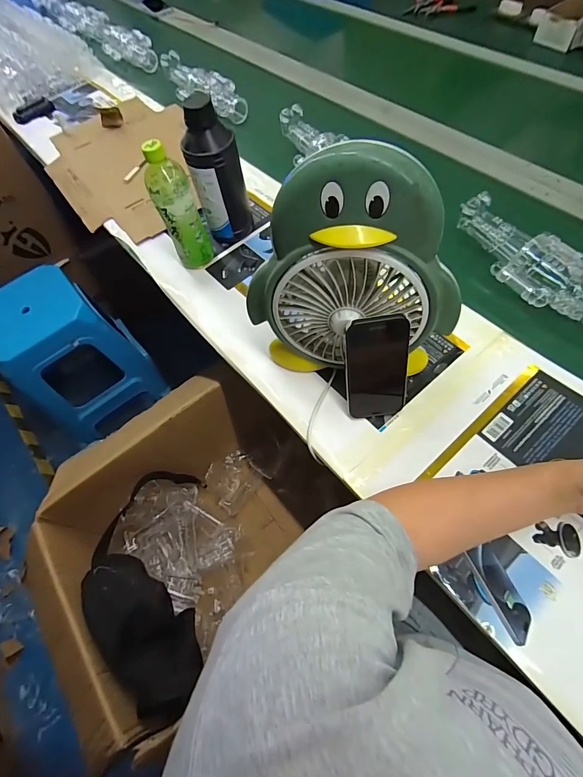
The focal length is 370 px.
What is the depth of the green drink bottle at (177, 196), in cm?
61.2
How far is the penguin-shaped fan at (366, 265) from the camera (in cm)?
44.1
